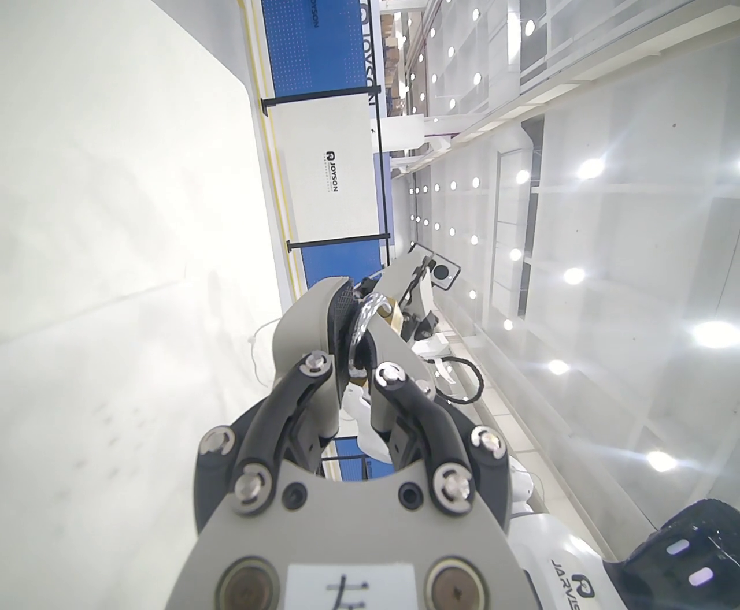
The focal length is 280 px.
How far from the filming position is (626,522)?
5.51m

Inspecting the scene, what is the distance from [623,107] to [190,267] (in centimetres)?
766.5

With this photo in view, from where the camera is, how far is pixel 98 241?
0.20m

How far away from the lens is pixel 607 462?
19.627 ft

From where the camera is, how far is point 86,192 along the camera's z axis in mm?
192

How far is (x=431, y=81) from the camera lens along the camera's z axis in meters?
8.40

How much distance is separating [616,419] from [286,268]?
758.4 centimetres

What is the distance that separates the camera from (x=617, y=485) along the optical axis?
5.76m

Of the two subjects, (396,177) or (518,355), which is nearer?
(518,355)

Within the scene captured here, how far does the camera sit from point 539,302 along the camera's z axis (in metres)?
7.33

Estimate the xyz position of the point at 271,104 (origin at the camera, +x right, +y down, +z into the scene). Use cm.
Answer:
(-86.3, -197.3, 262.9)

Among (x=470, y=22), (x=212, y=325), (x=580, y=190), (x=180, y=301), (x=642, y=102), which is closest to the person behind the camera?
(x=180, y=301)

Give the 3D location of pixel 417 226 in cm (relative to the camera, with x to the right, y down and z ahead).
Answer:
(199.3, -273.0, 951.1)

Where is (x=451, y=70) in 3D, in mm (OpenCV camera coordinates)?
(2830, -7189, 8089)

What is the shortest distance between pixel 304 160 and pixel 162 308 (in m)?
2.98

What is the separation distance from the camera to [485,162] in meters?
8.31

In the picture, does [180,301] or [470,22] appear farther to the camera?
[470,22]

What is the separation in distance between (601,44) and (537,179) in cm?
289.1

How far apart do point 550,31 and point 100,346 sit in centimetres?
894.8

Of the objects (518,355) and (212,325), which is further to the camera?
(518,355)

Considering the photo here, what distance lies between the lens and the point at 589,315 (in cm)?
602.3

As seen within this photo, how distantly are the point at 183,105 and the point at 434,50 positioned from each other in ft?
36.18

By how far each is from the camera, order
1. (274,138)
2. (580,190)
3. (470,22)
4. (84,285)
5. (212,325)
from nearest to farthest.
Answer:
(84,285) → (212,325) → (274,138) → (580,190) → (470,22)
